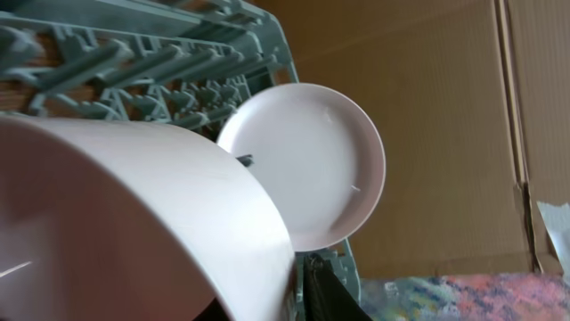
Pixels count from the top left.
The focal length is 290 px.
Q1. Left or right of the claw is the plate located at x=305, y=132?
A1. right

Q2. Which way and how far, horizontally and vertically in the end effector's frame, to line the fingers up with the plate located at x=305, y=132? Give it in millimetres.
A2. right: 23 millimeters, then down: 44 millimeters

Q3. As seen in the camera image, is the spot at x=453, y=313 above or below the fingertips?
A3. below

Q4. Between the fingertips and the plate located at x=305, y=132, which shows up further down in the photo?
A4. the fingertips

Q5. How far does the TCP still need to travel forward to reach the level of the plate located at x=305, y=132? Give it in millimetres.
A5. around 241 millimeters

